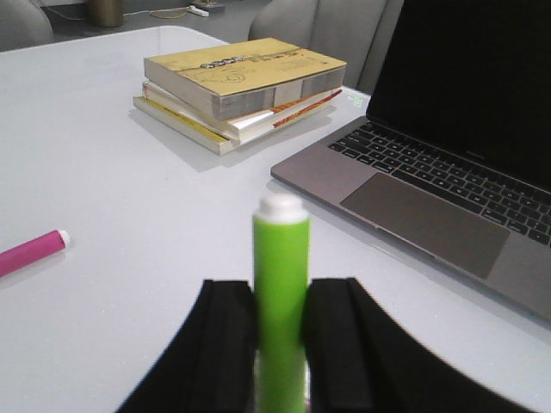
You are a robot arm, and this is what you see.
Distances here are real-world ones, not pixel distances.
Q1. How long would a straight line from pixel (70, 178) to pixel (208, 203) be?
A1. Approx. 13.3 cm

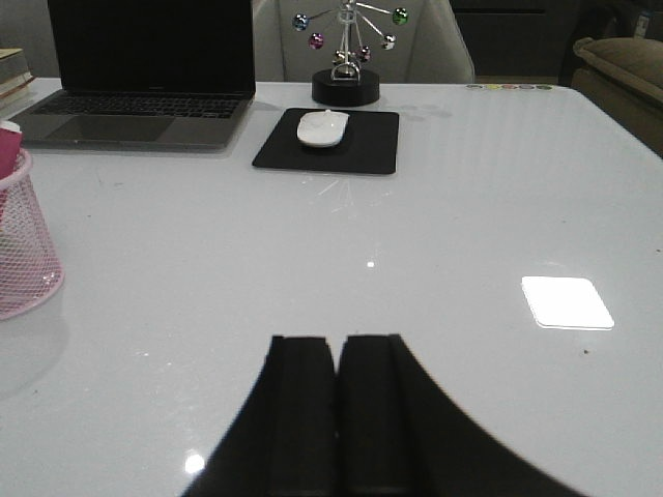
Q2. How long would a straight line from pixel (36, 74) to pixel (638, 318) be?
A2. Approx. 123.2 cm

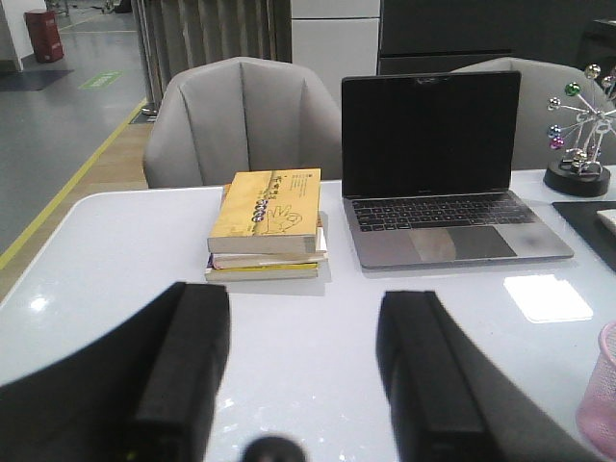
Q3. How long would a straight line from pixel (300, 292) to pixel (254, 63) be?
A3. Approx. 71.7 cm

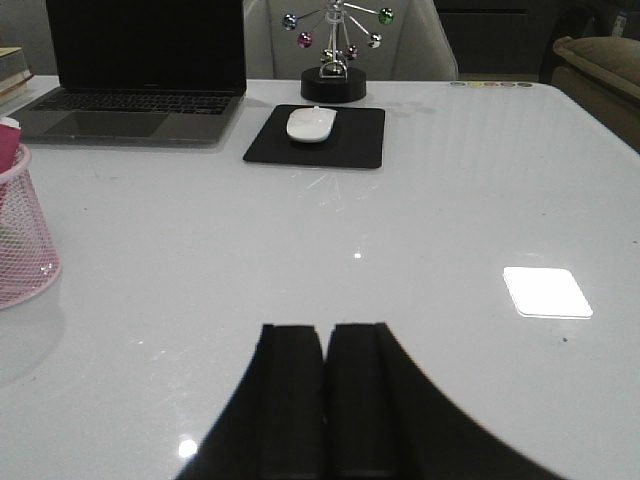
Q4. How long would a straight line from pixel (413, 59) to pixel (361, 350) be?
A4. Approx. 92.9 cm

